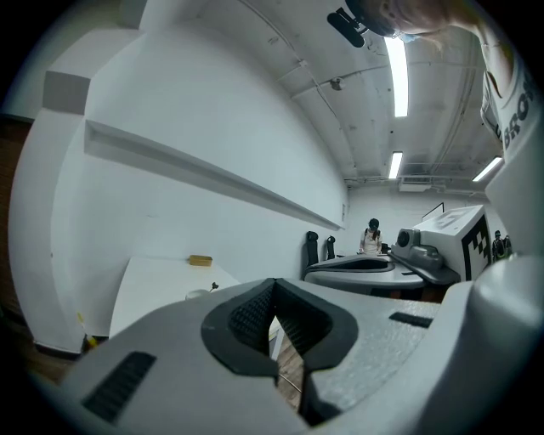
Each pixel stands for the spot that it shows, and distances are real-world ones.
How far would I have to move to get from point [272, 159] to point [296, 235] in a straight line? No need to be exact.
4 ft
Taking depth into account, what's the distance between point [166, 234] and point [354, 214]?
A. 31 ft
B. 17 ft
B
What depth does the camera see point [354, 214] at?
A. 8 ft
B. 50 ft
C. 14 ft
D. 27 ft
C
